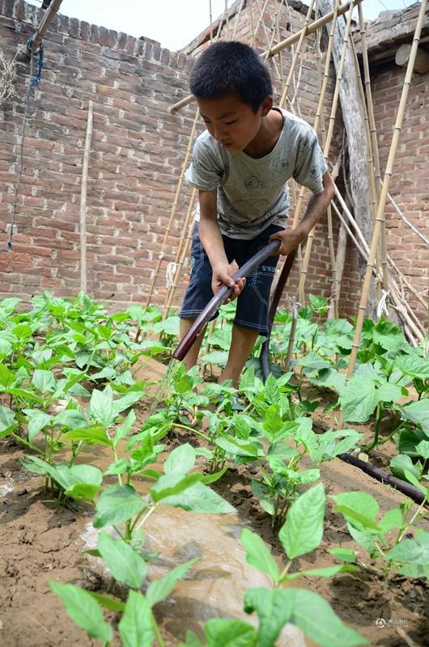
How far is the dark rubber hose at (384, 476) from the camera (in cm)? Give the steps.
Edge pixels: (343, 454), (428, 503)
Actual span ~ 26.9 cm
Span in pixels = sqrt((428 - 343)**2 + (503 - 454)**2) = 98 px
Focal length ~ 500 px
Distance = focal length * actual span / span in pixels = 500 * 26.9 / 98 = 137.2 cm
